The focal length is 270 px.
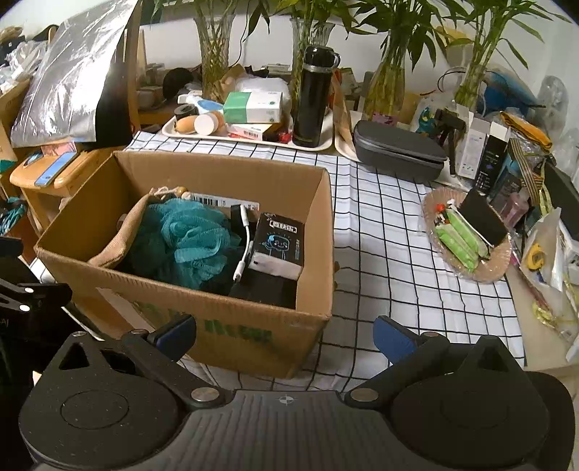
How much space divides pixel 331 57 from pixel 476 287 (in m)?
0.513

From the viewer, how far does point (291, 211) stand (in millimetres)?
306

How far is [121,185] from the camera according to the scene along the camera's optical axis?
293 millimetres

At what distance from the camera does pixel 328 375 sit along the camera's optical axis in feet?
0.981

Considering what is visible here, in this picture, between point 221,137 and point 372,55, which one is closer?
point 221,137

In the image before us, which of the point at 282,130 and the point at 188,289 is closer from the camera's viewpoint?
the point at 188,289

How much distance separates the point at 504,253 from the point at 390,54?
551mm

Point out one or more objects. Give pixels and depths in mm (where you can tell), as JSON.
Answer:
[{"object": "grey case", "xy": [398, 152], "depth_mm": 503}, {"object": "black printed packet", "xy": [278, 242], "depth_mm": 273}, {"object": "white cable", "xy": [242, 261]}, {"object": "black flask", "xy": [312, 97], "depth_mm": 509}, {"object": "white tray", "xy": [250, 139], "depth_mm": 579}, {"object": "beige drawstring pouch", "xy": [122, 232], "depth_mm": 216}]

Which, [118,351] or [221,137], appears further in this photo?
[221,137]

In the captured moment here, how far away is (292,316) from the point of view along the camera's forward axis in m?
0.170

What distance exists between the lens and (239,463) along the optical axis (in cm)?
3.7

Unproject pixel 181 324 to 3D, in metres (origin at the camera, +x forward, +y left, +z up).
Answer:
(0.105, 0.044, -0.030)

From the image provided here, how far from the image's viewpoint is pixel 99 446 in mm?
32

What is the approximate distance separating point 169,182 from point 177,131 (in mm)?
393

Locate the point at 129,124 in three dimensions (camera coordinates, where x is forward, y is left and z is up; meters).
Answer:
(0.726, 0.525, 0.426)

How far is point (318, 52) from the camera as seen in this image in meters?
0.428

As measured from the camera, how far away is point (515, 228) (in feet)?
1.458

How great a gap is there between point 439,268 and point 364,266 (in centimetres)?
14.5
